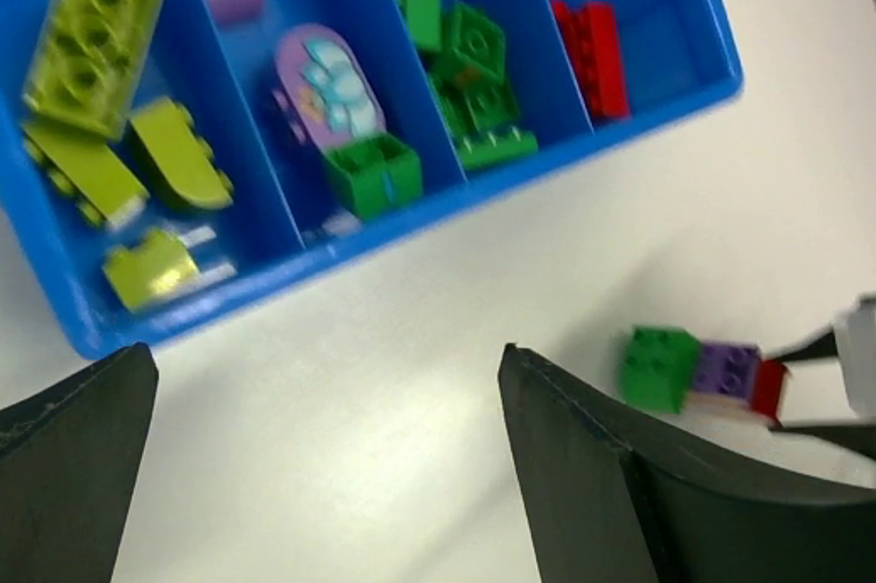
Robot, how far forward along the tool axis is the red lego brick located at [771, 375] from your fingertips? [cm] 11.0 centimetres
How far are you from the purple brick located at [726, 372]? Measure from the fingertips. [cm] 30.6 centimetres
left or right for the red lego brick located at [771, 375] Right
